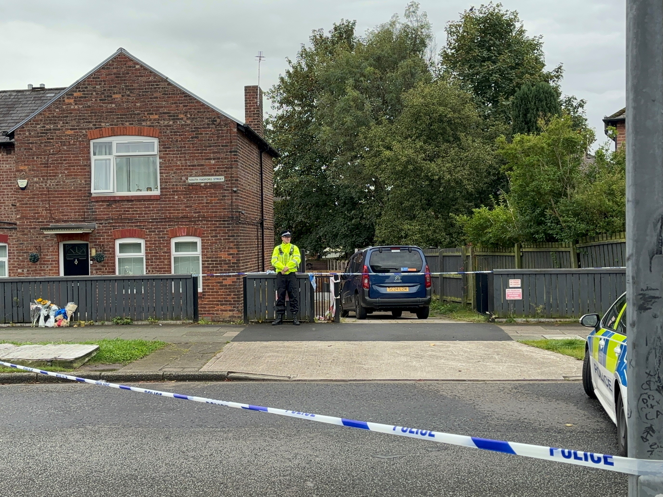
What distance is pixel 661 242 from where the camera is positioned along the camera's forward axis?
2.84m

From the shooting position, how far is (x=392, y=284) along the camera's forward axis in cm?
1617

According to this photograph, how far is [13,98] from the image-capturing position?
2278cm

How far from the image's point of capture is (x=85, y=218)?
725 inches

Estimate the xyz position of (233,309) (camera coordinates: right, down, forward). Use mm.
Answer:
(-2557, 1578, 18040)

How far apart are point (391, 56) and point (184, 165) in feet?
65.3

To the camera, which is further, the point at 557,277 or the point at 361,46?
the point at 361,46

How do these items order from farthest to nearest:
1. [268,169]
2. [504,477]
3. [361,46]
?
1. [361,46]
2. [268,169]
3. [504,477]

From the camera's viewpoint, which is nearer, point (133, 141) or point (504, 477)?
point (504, 477)

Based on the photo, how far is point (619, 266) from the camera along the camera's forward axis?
14.6 m

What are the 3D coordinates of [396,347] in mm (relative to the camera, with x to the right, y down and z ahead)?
(1007, 1539, 10919)

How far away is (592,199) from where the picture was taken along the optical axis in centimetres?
1649

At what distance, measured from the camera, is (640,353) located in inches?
114

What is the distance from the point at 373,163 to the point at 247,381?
22214mm

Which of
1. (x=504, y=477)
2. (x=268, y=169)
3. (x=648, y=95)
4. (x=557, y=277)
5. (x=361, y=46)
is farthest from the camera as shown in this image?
(x=361, y=46)

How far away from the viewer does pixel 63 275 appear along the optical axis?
1781 cm

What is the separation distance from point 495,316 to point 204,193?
8203mm

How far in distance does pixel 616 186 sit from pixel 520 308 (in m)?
4.22

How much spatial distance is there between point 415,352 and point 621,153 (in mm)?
10577

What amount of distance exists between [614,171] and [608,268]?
15.9ft

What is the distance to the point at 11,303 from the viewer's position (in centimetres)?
1429

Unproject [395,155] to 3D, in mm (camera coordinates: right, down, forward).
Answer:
(2546, -3736, 28127)

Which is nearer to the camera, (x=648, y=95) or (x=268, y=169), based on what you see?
(x=648, y=95)
